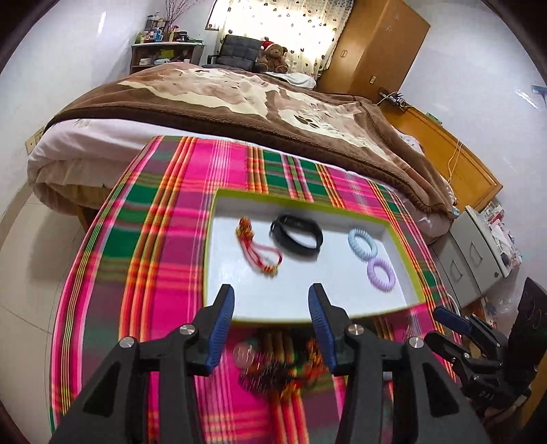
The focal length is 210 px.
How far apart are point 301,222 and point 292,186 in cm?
9.7

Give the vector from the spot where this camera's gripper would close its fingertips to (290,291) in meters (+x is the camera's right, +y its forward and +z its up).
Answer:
(0.022, 0.081, -0.024)

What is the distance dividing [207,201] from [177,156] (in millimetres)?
116

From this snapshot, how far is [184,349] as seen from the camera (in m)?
0.065

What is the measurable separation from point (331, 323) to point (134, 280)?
0.175 meters

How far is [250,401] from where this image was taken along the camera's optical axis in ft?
0.437

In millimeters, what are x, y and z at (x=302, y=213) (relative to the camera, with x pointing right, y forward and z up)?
(42, 276, 29)

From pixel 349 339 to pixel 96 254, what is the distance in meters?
0.228

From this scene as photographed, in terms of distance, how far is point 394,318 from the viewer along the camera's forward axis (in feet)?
0.756

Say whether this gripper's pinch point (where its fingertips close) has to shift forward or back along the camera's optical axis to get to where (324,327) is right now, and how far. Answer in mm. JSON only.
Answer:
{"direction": "back", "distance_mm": 47}

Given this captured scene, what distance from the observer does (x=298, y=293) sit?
0.213m

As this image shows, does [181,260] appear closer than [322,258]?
Yes

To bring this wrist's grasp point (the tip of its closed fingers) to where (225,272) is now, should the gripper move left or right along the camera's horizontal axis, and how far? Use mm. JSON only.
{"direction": "left", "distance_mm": 44}

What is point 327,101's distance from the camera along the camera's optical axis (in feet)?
4.687

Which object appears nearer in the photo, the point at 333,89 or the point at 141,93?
the point at 141,93

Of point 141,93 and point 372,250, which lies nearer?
point 372,250

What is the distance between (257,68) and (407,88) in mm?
1591

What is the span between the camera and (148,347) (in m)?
0.065

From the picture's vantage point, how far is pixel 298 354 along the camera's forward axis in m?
0.173

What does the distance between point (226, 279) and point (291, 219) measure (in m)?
0.114

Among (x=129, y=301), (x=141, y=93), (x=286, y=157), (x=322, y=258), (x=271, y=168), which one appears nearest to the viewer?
(x=129, y=301)

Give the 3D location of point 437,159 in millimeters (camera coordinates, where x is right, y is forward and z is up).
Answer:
(1207, 1085, 548)

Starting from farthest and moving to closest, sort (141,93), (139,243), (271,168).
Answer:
1. (141,93)
2. (271,168)
3. (139,243)

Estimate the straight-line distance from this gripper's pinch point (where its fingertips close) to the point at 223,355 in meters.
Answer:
0.081

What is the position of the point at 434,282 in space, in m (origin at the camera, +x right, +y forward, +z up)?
(0.318, 0.307, -0.091)

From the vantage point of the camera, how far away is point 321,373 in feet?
0.540

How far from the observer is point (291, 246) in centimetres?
23.8
